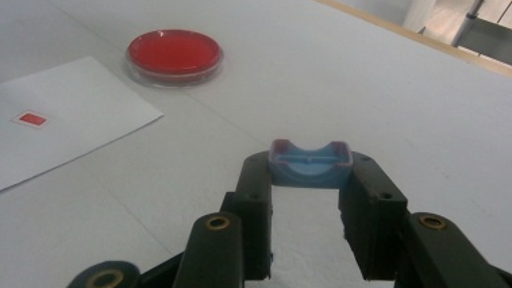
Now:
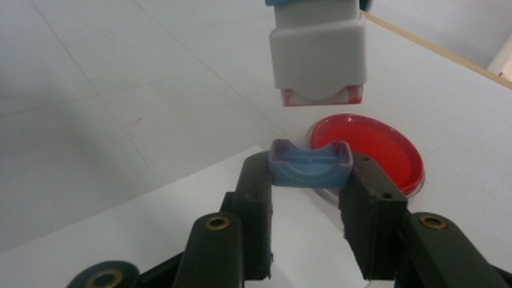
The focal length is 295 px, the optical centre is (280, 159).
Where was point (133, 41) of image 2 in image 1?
out of view
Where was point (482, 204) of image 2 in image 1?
[271, 82]
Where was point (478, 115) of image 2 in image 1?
[303, 32]
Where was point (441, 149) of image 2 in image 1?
[255, 54]
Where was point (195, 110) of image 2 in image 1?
[41, 43]
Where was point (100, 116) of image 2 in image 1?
out of view
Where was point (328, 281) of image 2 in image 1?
[121, 127]
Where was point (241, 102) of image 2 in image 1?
[86, 36]
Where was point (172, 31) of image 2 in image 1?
out of view
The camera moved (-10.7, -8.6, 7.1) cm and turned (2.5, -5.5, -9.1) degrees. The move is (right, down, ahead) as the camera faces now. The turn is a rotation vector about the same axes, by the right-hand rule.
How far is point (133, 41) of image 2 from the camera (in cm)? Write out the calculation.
Match in image 1: out of view, so can't triangulate
Depth ≈ 26.8 cm
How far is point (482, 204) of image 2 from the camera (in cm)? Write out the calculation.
Match in image 1: (271, 82)
Lens distortion: small
With the camera's turn undone = (271, 82) rotated by (-2.5, 5.5, 9.1) degrees = (310, 97)
Shift in x = 310 - 482 = -172 px
Pixels from centre = 310 - 280 = 30 px
Depth = (focal length × move right - pixels from centre × move ahead) / shift = (295 × (-10.7) - 30 × 7.1) / (-172) = (-3156.5 - 213) / (-172) = -3369.5 / (-172) = 19.6 cm
